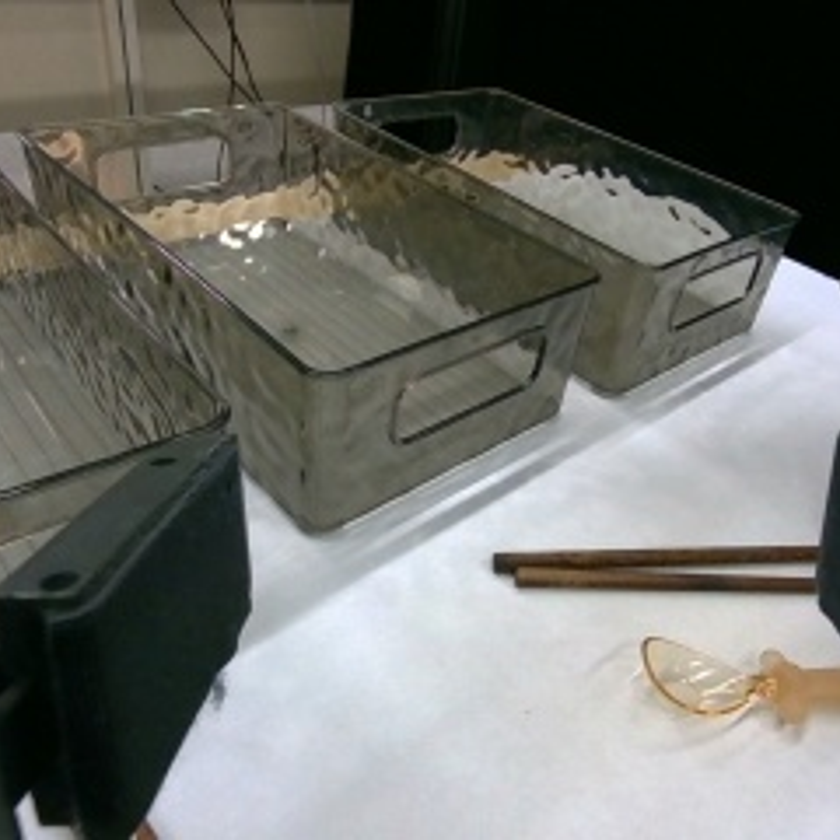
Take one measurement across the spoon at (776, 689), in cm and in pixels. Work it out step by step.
True span ≈ 1.9 cm
Edges: (774, 712), (781, 656)
Apparent span = √((781 − 774)² + (712 − 656)²) = 56 px
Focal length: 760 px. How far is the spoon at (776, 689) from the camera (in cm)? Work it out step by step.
Distance from the camera = focal length × true span ÷ apparent span = 760 × 1.9 ÷ 56 = 25.8 cm
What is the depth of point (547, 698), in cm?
24.9
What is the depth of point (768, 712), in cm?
25.7
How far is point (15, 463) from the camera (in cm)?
29.6
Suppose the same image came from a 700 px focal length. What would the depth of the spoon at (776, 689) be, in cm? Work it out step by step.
Distance from the camera = focal length × true span ÷ apparent span = 700 × 1.9 ÷ 56 = 23.8 cm
